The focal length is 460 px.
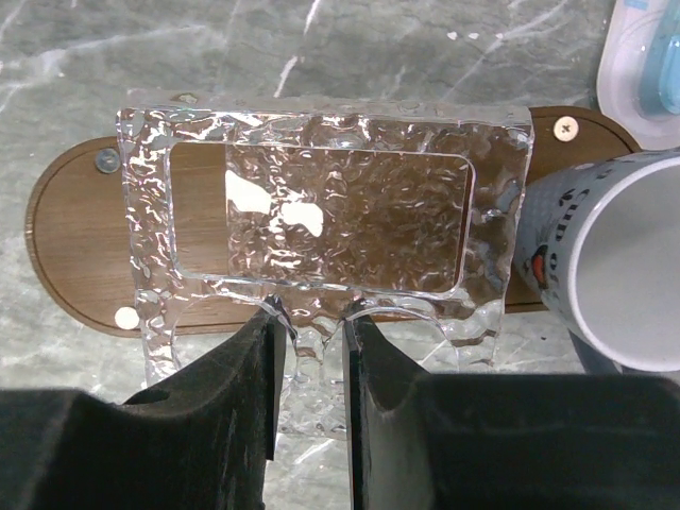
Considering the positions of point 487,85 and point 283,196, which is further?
point 487,85

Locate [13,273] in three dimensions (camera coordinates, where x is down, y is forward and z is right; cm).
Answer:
(1.0, 25.4, -18.4)

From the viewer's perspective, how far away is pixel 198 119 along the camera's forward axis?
11.2 cm

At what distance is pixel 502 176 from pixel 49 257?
216 mm

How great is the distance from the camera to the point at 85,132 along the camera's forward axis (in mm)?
238

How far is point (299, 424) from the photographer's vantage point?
0.147 metres

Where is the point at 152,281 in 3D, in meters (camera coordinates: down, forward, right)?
(0.007, 0.129, -0.053)

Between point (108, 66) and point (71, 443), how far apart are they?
0.246 metres

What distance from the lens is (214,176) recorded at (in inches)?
4.65

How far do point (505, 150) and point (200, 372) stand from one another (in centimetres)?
8.4

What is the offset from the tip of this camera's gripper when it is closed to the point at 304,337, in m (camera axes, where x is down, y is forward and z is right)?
(0.006, -0.013, -0.003)

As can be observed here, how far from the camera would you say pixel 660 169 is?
0.149 meters

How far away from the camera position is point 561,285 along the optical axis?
145mm

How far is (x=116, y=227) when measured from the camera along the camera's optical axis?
0.222 metres

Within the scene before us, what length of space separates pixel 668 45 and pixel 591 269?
11.5 cm

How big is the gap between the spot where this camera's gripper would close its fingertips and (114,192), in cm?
13.1

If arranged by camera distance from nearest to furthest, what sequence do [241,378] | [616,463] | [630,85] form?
1. [616,463]
2. [241,378]
3. [630,85]

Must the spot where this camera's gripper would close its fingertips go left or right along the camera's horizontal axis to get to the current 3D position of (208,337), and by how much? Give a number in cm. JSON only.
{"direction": "left", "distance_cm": 3.2}

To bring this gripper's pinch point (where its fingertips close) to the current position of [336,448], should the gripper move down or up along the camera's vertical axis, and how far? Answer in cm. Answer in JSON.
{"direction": "down", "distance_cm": 10.0}

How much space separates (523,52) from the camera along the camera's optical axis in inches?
9.22

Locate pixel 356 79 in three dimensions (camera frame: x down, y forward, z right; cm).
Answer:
(-9.0, 23.5, 0.8)

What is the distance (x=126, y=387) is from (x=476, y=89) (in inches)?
10.14

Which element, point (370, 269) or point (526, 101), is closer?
point (370, 269)

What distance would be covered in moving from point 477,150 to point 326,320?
61mm

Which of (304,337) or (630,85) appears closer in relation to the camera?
(304,337)

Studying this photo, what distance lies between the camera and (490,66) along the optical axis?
235 millimetres

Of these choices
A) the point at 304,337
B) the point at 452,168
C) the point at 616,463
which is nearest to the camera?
the point at 616,463
